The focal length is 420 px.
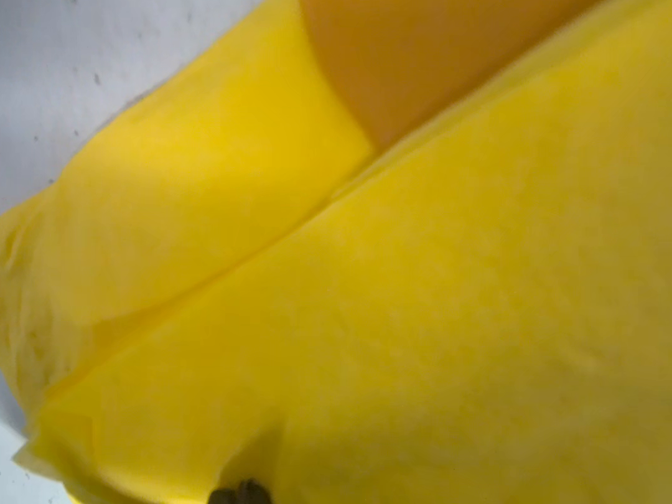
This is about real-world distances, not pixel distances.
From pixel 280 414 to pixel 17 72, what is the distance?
0.298 ft

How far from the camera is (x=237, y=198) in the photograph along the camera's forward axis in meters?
0.071

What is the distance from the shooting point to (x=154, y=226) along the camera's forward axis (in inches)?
3.05

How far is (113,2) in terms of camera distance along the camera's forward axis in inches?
2.76

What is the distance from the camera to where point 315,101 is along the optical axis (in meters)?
0.063

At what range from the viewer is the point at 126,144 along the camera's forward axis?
0.075 meters

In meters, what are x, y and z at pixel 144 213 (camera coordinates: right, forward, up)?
(-0.038, 0.078, 0.007)

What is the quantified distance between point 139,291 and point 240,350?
2.7 cm

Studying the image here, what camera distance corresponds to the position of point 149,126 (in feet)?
0.238

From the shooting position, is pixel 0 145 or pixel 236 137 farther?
pixel 0 145

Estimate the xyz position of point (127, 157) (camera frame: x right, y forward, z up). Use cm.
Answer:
(-4.1, 7.6, 1.7)

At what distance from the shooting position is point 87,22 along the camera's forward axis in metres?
0.073

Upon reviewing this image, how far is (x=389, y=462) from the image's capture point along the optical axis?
0.073 metres

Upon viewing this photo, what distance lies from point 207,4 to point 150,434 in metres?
0.085

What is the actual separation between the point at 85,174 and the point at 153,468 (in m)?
0.068

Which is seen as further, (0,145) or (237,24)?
(0,145)

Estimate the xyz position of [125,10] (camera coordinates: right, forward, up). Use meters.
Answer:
(-0.038, 0.070, 0.041)

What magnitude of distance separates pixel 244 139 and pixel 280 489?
0.064 meters

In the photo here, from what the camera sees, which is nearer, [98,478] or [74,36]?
[74,36]

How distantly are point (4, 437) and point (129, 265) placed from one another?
0.376 ft

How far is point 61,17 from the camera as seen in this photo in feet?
0.243
